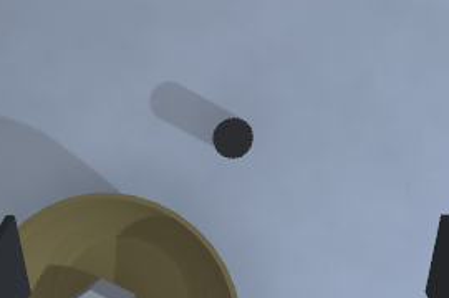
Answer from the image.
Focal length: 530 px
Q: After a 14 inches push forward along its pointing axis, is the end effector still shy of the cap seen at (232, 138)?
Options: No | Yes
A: No
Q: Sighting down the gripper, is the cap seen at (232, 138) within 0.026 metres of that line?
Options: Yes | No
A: No
